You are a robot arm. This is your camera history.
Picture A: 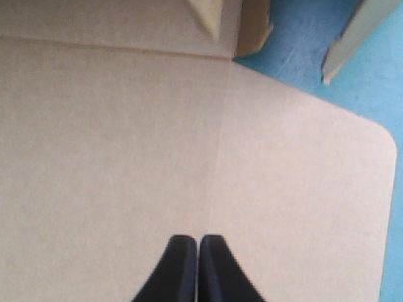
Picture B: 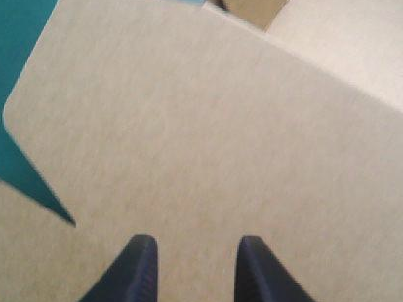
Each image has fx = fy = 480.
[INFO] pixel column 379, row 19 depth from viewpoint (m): 0.387
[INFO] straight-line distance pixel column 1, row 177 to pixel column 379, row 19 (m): 0.327
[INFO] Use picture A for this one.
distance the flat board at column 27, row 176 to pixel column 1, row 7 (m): 0.111
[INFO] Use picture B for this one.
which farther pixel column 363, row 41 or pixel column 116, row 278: pixel column 363, row 41
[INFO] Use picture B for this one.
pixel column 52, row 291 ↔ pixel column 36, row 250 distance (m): 0.032
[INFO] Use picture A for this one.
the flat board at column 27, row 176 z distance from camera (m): 0.305
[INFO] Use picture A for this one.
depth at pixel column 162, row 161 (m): 0.294
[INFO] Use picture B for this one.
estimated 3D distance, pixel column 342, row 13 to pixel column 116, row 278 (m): 0.352
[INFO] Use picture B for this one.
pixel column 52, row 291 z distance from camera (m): 0.346
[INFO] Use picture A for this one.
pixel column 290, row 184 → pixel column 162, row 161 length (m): 0.078
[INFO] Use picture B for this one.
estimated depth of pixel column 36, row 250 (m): 0.352
